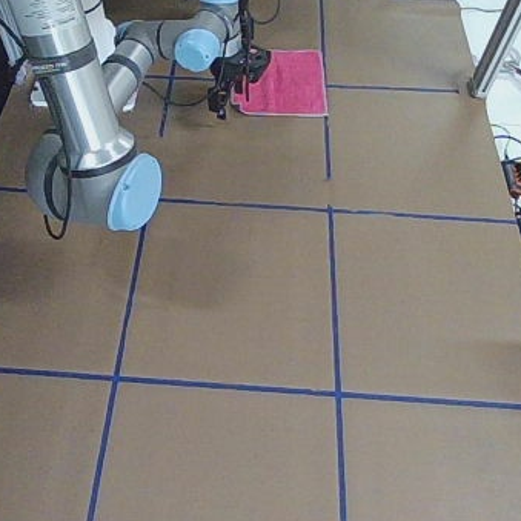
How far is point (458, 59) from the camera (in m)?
1.53
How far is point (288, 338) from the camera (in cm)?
106.7
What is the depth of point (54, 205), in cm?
86.0
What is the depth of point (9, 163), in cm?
130.4
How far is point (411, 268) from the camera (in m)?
1.16
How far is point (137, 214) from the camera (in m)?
0.83
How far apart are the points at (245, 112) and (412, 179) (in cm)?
43.0
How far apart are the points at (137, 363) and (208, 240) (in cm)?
29.5
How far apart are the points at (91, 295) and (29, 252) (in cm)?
17.4
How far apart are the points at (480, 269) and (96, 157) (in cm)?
81.0
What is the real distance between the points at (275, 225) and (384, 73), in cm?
58.6
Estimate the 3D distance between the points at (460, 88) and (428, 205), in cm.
39.9
